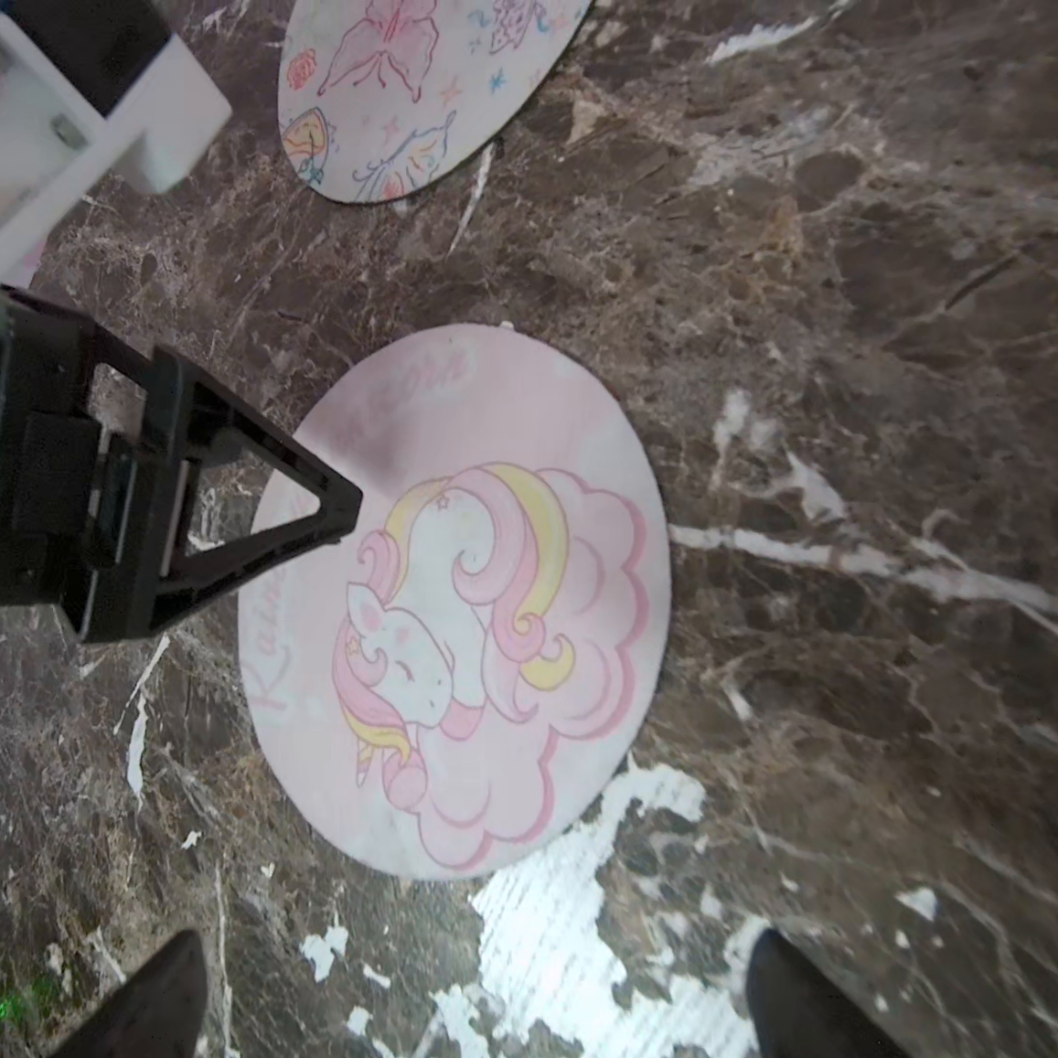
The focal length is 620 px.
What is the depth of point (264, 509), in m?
0.264
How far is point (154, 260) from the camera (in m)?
0.336
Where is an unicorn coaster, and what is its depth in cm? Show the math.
Pixel: (450, 649)
Edges: (369, 865), (549, 347)
Apparent size = √((549 − 369)² + (865 − 347)²) = 548 px
True size ≈ 17.8 cm
Distance = focal length × true size / apparent size = 620 × 17.8 / 548 = 20.1 cm
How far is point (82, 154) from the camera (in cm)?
14.8
